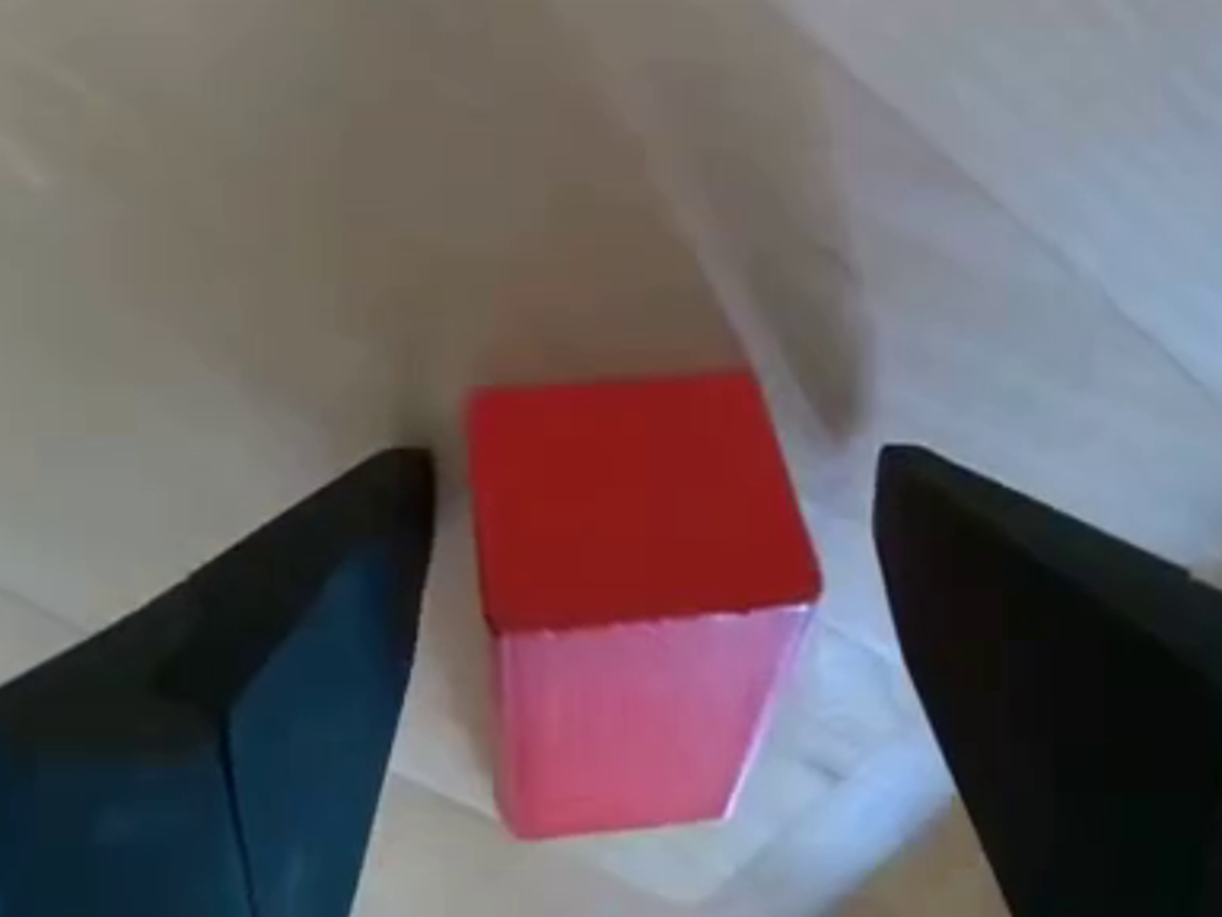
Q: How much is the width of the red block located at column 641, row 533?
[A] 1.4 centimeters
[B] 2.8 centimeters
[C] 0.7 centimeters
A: [B] 2.8 centimeters
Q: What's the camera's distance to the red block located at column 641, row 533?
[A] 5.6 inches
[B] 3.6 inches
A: [B] 3.6 inches
